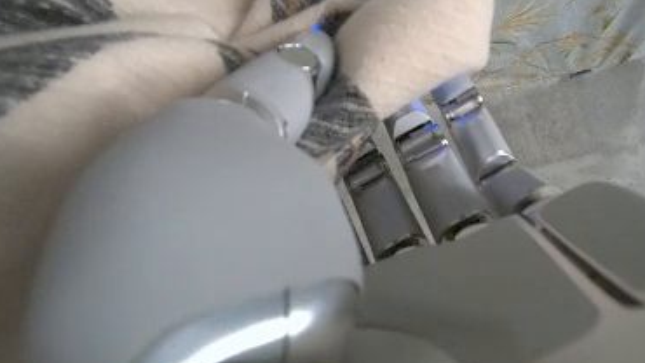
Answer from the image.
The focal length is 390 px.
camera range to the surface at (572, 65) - 73.5 cm.
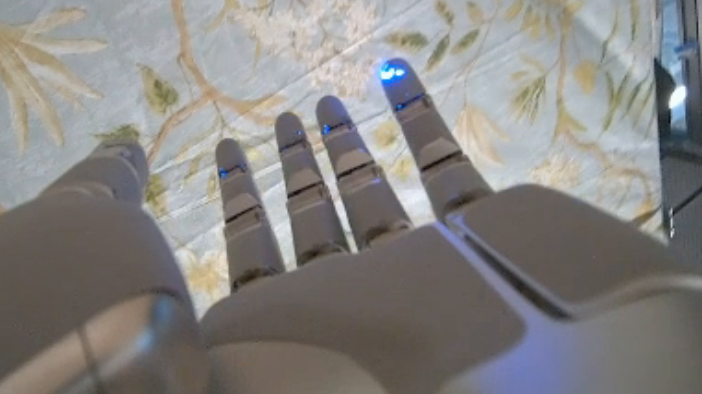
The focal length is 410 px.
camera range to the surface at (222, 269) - 42.4 cm.
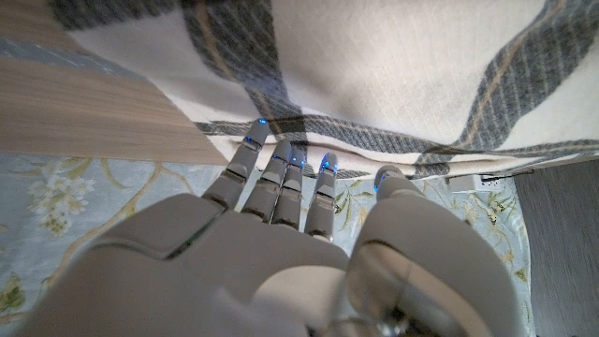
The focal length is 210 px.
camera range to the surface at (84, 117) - 21.3 cm.
